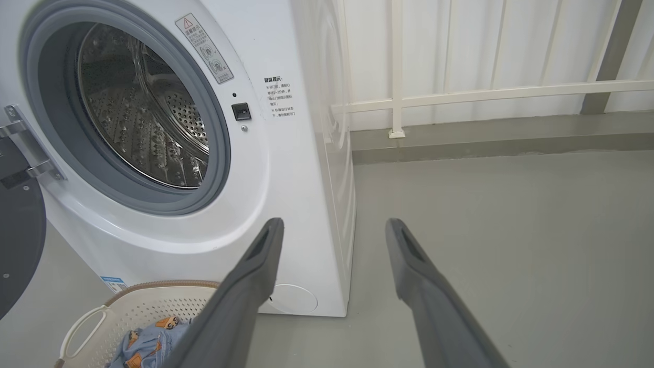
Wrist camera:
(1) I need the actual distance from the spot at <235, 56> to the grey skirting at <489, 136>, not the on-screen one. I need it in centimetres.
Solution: 106.8 centimetres.
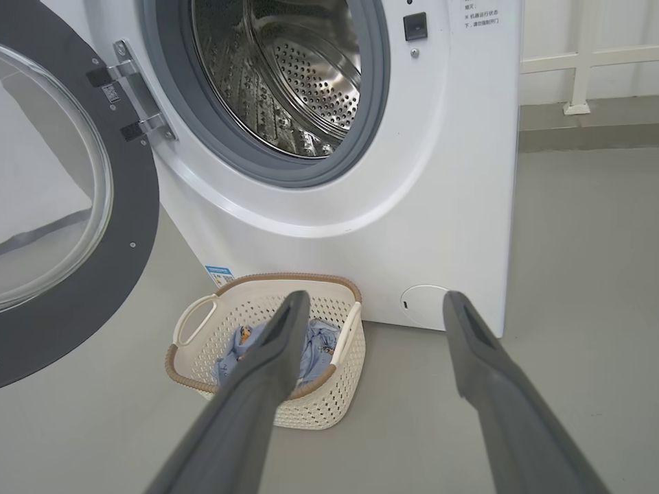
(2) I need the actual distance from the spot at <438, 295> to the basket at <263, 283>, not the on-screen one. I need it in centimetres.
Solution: 30.7 centimetres.
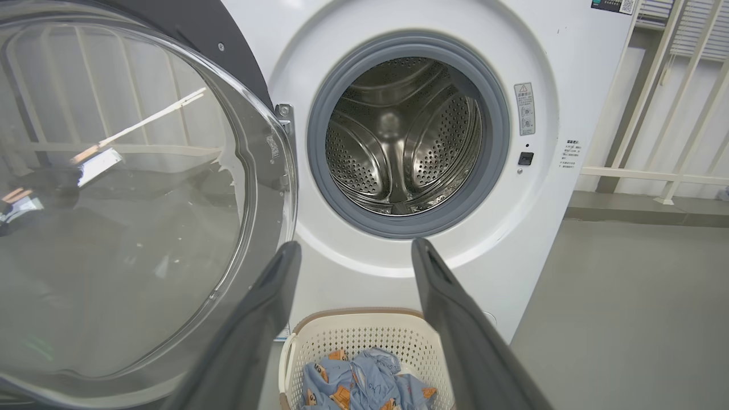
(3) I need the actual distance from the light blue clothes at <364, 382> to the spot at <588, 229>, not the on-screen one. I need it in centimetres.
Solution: 123.4 centimetres.
